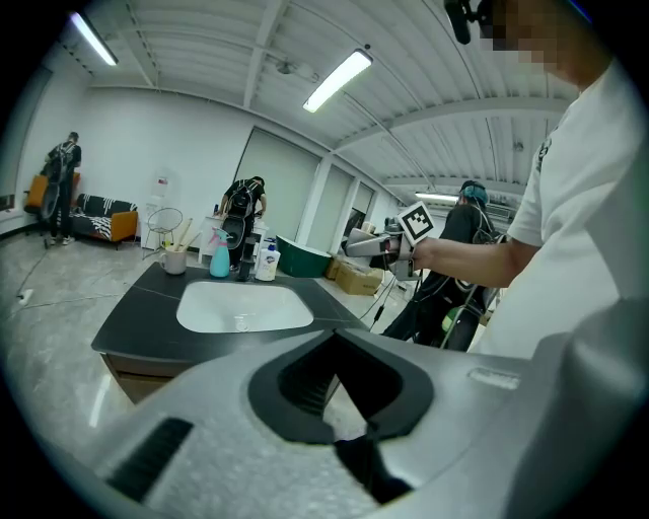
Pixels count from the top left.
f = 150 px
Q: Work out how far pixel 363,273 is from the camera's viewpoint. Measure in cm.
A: 307.1 centimetres.
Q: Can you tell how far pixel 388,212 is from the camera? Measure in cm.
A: The camera is 463.3 centimetres from pixel 388,212.
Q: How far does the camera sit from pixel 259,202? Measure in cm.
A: The depth is 279.1 centimetres.
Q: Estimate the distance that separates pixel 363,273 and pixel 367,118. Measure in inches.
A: approx 109.9 inches
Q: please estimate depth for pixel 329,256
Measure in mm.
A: I'd say 3277 millimetres.
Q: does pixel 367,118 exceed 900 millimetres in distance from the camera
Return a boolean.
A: True
